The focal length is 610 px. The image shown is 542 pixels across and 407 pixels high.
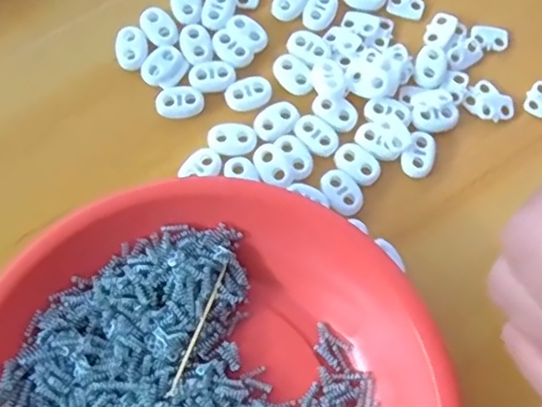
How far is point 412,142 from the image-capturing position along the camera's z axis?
285 mm

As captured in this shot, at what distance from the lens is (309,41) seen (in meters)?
0.301

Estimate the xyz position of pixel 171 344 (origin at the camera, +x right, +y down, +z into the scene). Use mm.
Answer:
(-41, 58, 250)

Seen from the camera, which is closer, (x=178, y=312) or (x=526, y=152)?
(x=178, y=312)

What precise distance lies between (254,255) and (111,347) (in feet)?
0.232

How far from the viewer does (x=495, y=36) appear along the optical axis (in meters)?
0.308

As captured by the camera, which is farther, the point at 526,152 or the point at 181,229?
the point at 526,152

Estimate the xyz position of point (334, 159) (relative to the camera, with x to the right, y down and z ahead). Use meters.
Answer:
(0.030, -0.020, 0.286)

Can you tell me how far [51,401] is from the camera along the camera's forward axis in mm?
241

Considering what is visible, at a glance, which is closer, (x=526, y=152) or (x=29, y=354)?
(x=29, y=354)

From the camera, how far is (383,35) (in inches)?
12.07

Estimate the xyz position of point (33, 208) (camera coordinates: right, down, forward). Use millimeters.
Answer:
(-111, 2, 284)

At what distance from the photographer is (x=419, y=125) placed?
291 millimetres

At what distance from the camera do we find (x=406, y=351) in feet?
0.813

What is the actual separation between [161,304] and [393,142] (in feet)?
0.417

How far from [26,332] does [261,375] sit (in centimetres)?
9.8

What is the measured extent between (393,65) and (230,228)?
112mm

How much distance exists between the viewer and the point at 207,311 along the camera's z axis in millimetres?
256

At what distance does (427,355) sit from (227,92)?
14.8 centimetres

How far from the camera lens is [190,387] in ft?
0.804

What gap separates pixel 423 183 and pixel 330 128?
0.166 feet
